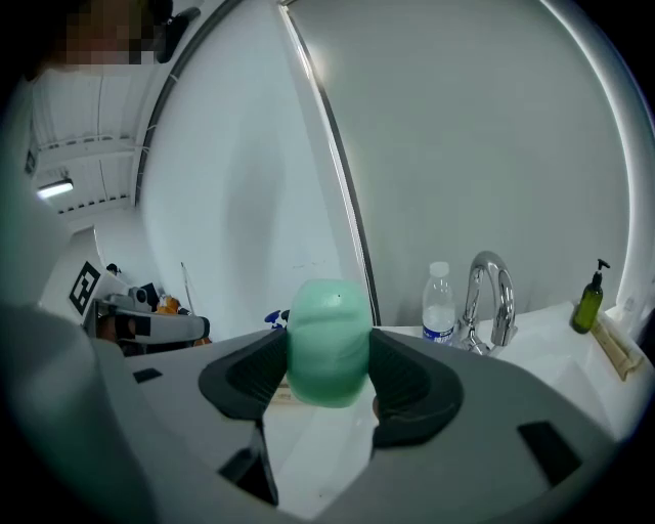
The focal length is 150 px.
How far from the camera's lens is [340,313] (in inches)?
3.63

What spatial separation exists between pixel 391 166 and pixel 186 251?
1.197 metres

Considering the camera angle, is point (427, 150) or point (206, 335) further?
point (427, 150)

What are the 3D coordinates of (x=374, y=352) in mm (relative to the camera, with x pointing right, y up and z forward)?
(27, -55, 81)

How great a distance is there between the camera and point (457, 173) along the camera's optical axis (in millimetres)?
341

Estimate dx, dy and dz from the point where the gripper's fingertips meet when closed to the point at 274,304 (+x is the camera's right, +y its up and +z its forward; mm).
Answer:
(-186, -109, 419)

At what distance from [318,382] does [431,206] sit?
514 mm

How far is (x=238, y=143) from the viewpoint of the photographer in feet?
1.286

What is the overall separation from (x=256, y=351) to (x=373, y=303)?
58.5cm

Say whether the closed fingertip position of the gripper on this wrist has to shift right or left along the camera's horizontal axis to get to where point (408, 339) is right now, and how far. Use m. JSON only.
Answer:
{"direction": "right", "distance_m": 0.048}

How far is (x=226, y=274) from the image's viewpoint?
24.35 inches

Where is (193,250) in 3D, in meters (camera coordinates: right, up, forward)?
(-0.780, 0.052, 0.728)

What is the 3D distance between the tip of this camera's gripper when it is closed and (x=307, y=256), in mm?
308

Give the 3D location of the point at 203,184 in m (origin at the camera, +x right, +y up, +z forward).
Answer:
(-0.552, 0.328, 0.531)

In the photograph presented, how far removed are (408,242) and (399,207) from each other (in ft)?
0.383

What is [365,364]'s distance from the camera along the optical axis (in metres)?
0.085

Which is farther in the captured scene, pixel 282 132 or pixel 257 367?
pixel 282 132

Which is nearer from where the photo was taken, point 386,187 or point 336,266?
point 336,266

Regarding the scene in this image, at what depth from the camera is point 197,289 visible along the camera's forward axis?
2.882 ft

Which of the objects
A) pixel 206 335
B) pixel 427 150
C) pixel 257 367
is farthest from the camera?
pixel 427 150

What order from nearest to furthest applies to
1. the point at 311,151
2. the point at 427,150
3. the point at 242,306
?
the point at 311,151 < the point at 427,150 < the point at 242,306

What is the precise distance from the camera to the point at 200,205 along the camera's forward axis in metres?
0.580

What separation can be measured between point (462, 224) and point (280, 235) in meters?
0.546

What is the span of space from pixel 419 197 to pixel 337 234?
28.7 cm

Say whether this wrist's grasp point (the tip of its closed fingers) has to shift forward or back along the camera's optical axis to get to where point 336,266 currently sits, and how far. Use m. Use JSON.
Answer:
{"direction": "forward", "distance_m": 0.272}

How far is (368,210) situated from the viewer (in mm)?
491

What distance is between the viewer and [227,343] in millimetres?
61
